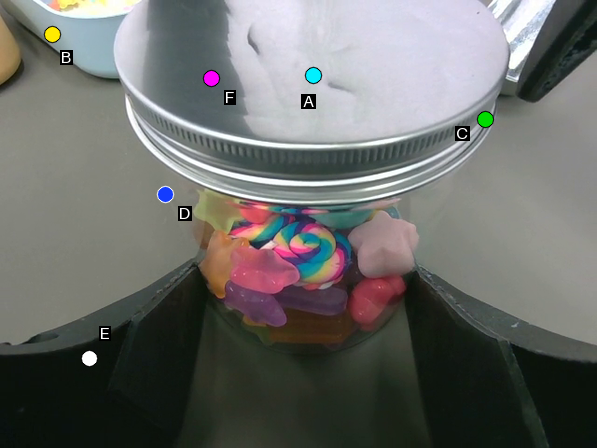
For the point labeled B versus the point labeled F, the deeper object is the point labeled B.
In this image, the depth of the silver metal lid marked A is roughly 3.0 inches.
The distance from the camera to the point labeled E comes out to 2.7 inches.
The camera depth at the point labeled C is 3.1 inches.
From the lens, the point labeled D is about 6.8 inches away.
